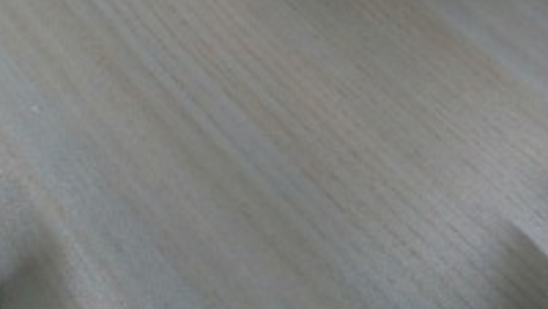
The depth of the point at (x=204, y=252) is 0.100 m.
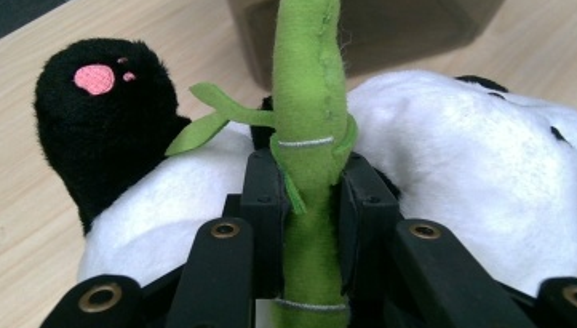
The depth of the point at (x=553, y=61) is 0.273 m.
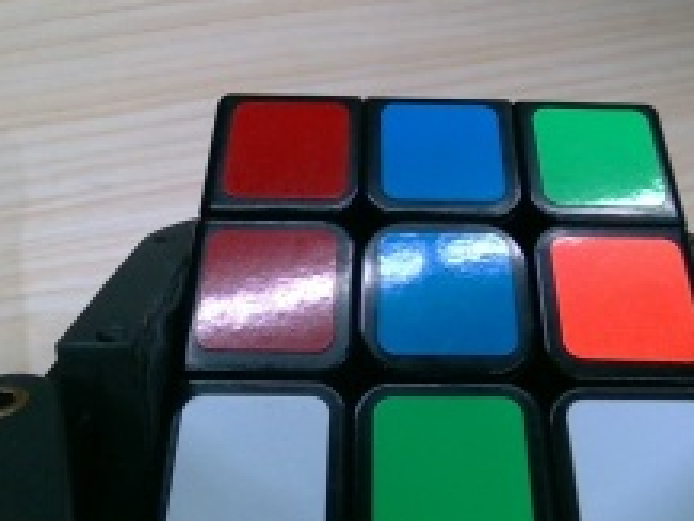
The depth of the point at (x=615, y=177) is 0.087 m.
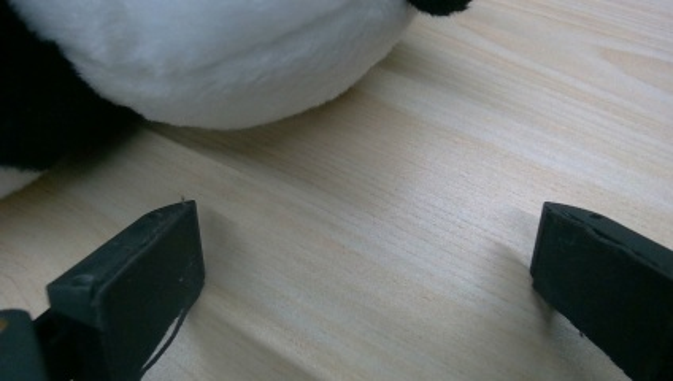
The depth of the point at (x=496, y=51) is 0.149 m.
